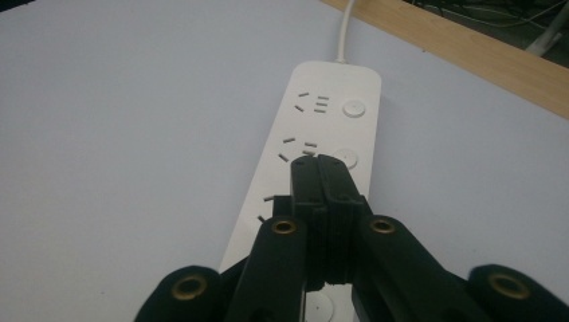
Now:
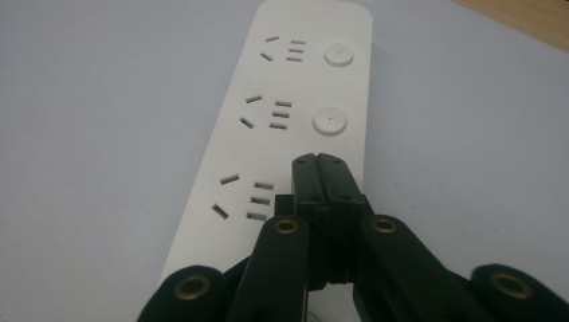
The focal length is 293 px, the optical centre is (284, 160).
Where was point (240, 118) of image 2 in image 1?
[279, 154]
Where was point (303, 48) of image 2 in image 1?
[327, 103]
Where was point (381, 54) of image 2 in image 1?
[390, 105]
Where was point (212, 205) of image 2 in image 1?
[258, 216]
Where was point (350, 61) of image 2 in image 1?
[363, 113]
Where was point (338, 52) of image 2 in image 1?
[354, 107]
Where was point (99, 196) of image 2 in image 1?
[168, 207]
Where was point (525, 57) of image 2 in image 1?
[511, 111]
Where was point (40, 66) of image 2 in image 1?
[124, 106]
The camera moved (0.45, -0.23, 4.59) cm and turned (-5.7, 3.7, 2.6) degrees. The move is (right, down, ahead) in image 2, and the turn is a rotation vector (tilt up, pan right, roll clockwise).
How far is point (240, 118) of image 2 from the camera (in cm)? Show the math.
In image 1: (279, 154)
Lens distortion: small
Corrected for the turn = (279, 154) rotated by (5.7, -3.7, -2.6) degrees = (259, 125)
Disparity in x = 259 − 240 = 19 px
Pixels from centre = 259 − 284 = -25 px
Depth = (focal length × move right − pixels from centre × move ahead) / disparity = (293 × 0.45 − (-25) × 4.59) / 19 = (131.85 − (-114.75)) / 19 = 246.6 / 19 = 13.0 cm
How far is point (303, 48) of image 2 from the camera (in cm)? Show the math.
In image 1: (327, 103)
Lens distortion: small
Corrected for the turn = (327, 103) rotated by (5.7, -3.7, -2.6) degrees = (305, 71)
Disparity in y = 71 − 48 = 23 px
Pixels from centre = 71 − 160 = -89 px
Depth = (focal length × move down − pixels from centre × move ahead) / disparity = (293 × (-0.23) − (-89) × 4.59) / 23 = (-67.39 − (-408.51)) / 23 = 341.12 / 23 = 14.8 cm
